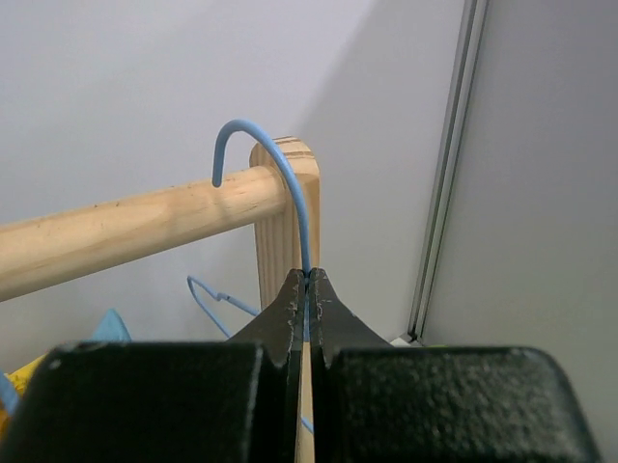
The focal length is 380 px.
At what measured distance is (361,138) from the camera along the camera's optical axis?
0.573m

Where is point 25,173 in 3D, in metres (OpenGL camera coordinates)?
(-0.253, 0.054, -0.330)

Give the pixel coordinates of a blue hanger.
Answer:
(269, 144)

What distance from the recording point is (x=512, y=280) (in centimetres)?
70.3

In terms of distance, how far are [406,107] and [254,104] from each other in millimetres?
281

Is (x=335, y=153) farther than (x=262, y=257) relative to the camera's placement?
Yes

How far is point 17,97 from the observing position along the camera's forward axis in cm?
30.7

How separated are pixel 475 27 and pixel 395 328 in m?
0.628

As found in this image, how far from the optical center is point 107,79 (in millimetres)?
341

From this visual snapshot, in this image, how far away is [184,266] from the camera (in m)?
0.465

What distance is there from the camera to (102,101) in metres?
0.345

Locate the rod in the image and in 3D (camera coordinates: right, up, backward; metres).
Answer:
[126,227], at (-0.077, 0.003, -0.156)

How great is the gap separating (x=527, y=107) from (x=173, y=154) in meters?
0.544

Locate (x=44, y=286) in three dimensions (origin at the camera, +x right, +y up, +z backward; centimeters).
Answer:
(-10.5, -2.1, -14.7)

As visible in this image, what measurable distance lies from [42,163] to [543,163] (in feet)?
2.205

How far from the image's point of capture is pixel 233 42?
0.399 meters

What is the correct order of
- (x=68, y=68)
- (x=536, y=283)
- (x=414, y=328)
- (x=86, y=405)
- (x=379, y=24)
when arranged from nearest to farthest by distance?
1. (x=86, y=405)
2. (x=68, y=68)
3. (x=379, y=24)
4. (x=536, y=283)
5. (x=414, y=328)

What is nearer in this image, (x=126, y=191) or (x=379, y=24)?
(x=126, y=191)

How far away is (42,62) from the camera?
1.012 ft
